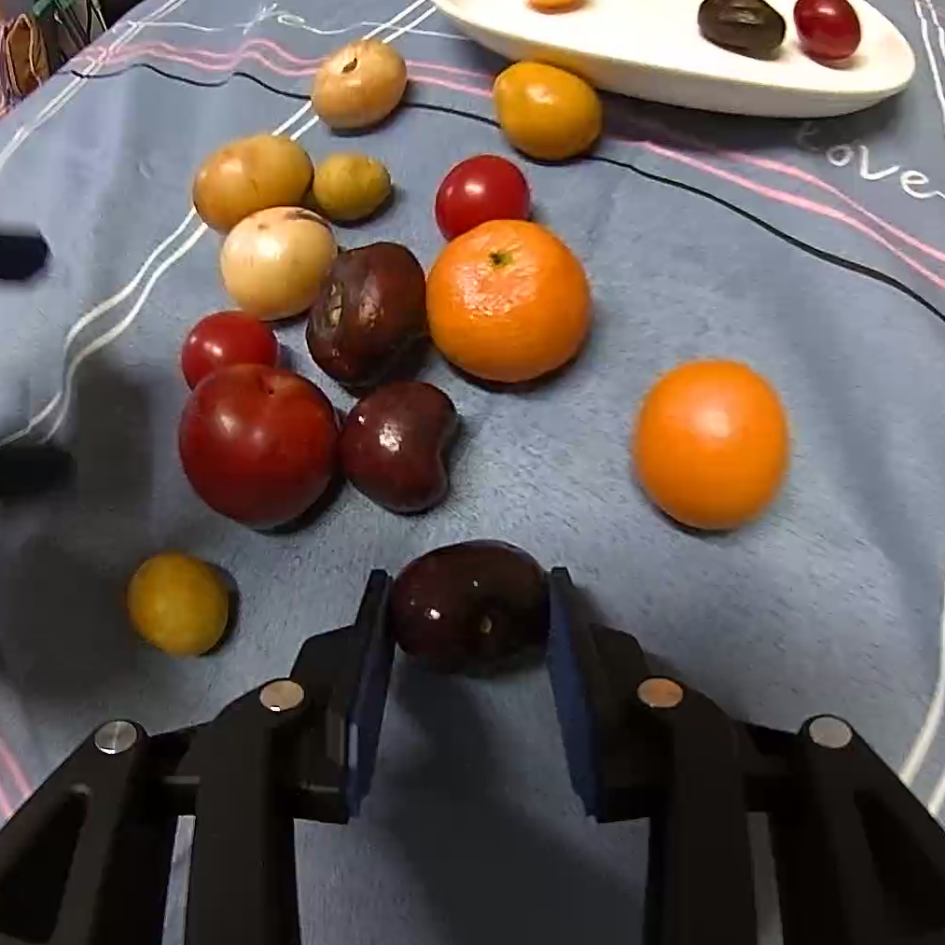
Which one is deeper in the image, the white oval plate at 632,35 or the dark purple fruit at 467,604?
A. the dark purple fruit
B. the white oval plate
B.
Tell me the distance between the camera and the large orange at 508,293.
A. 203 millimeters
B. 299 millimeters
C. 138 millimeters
C.
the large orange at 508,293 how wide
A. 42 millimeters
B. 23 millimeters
A.
